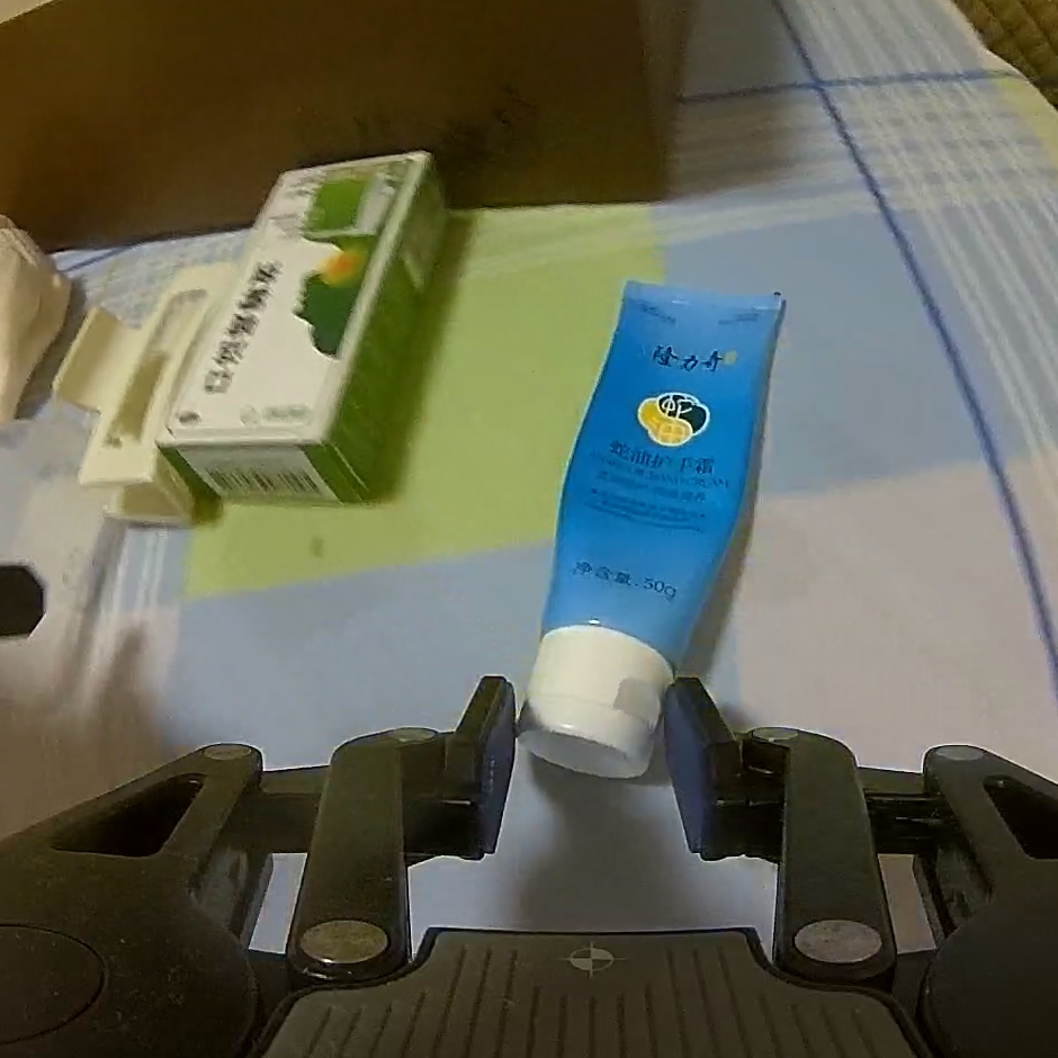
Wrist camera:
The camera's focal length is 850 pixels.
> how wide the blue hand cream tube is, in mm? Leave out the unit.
38
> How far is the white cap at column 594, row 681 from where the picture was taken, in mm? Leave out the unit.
142
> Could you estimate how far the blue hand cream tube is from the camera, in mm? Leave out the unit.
198
